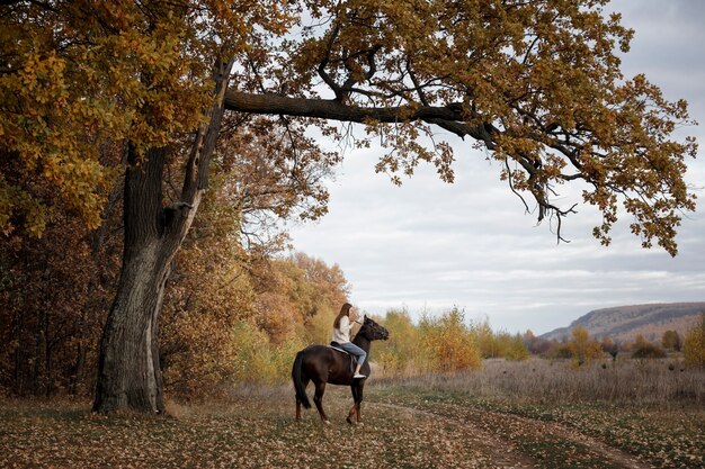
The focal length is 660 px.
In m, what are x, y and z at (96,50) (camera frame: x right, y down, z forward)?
(-4.33, -3.12, 11.14)

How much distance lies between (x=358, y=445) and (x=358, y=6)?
31.5 feet

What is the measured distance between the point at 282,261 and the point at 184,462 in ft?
173

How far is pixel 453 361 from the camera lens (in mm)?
39812

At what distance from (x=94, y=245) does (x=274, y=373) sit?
15.3 meters

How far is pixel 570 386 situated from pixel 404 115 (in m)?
14.5

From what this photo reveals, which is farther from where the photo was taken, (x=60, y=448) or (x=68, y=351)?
(x=68, y=351)

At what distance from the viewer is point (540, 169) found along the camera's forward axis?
16.5 meters

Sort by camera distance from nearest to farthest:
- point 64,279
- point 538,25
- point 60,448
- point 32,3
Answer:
point 60,448
point 32,3
point 538,25
point 64,279

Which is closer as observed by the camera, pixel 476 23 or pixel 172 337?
pixel 476 23

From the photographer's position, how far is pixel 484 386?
29328 mm

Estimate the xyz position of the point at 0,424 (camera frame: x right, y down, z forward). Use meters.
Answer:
(-7.01, 3.79, 13.13)

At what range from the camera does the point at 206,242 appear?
23734 mm

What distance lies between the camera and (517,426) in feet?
56.1

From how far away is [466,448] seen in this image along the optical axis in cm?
1364

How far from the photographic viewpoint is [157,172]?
659 inches

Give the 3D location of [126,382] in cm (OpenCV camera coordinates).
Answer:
(-522, 344, 1524)

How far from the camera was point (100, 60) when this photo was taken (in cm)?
1111

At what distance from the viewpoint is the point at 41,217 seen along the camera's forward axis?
467 inches

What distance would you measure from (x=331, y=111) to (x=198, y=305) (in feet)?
31.7

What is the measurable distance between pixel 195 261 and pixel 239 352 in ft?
15.8

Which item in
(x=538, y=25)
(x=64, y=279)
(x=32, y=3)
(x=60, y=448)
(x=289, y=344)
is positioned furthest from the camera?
(x=289, y=344)

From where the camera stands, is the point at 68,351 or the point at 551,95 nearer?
the point at 551,95
